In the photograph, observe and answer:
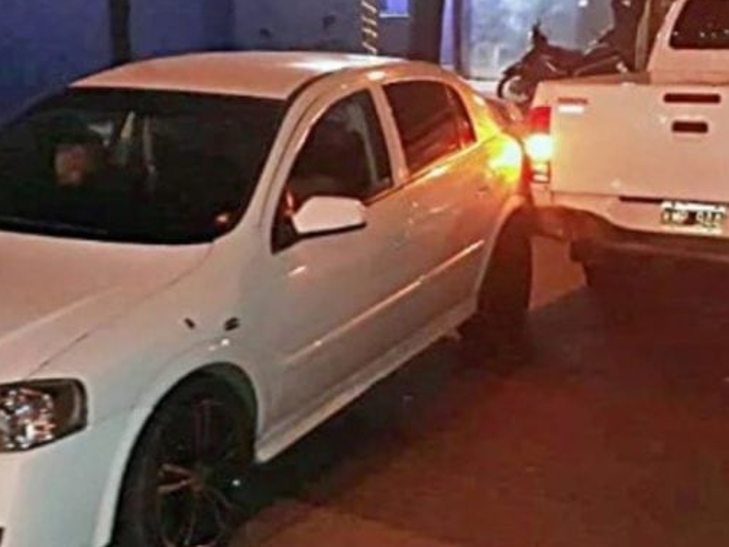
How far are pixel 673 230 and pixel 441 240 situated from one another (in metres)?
1.62

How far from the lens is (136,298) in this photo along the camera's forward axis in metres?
5.27

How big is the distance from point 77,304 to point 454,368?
3377 mm

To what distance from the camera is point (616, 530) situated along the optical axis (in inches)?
236

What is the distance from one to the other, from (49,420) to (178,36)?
14.7 m

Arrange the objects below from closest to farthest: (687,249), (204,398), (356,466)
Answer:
(204,398) → (356,466) → (687,249)

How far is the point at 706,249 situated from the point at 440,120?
5.30ft

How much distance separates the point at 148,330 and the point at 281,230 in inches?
35.6

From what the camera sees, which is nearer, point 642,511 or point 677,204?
point 642,511

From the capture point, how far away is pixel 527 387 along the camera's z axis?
793 centimetres

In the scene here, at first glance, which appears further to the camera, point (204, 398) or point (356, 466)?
point (356, 466)

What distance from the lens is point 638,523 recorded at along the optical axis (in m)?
6.06

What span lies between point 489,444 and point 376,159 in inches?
52.6

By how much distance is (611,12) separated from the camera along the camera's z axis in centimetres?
2672

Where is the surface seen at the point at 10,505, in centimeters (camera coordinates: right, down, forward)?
(-104, 68, 476)

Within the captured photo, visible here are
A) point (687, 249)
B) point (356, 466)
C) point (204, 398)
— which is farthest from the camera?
point (687, 249)

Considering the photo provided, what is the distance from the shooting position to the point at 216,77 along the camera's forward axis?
676 cm

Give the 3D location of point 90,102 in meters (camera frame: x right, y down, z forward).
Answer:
(-1.14, -0.71, 6.71)

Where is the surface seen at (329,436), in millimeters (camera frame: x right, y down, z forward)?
(-155, 713, 7105)

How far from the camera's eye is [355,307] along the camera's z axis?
21.2 feet

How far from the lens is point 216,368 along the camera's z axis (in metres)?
5.49

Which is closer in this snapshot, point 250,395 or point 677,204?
point 250,395

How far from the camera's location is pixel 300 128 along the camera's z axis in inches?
247
